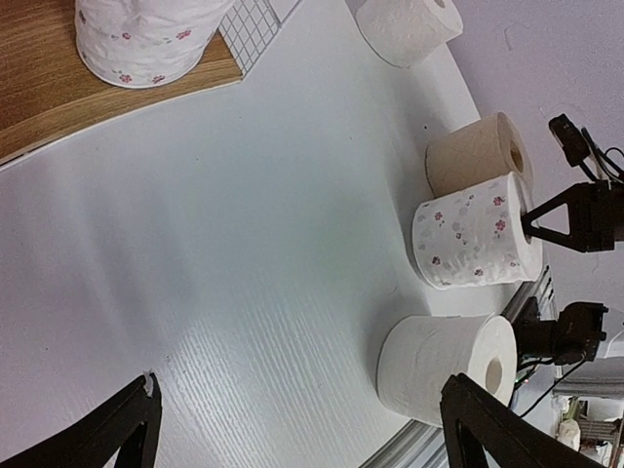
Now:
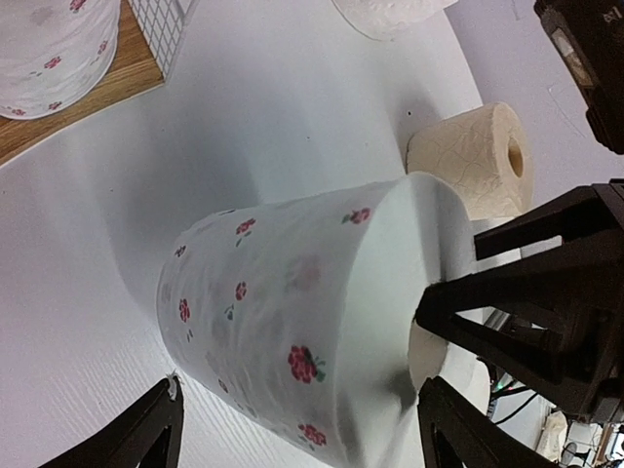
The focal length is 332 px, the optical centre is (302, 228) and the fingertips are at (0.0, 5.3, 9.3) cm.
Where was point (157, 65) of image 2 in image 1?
[237, 64]
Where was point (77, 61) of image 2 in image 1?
[195, 41]
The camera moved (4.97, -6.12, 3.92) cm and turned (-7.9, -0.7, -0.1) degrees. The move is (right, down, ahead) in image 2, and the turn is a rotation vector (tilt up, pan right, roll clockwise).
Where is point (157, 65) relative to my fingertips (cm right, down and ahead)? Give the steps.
Same point in image 1: (237, 64)
Lens distortion: too large to triangulate
Depth by eye ≈ 20.2 cm
Right of the camera ≈ -10.4 cm
Down from the camera ≈ -11.6 cm
Offset = (right, down, depth) − fingertips = (-10.4, -11.6, 20.2) − (0.0, 5.3, 9.3) = (-10.4, -16.9, 10.9) cm
Between the fingers? no
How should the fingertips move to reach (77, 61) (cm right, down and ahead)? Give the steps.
Same point in image 1: (195, 41)
Lens distortion: too large to triangulate
Depth by eye ≈ 13.0 cm
Right of the camera ≈ -11.7 cm
Down from the camera ≈ -8.7 cm
Offset = (right, down, depth) − fingertips = (-11.7, -8.7, 13.0) − (0.0, 5.3, 9.3) = (-11.7, -14.0, 3.7) cm
Between the fingers? no
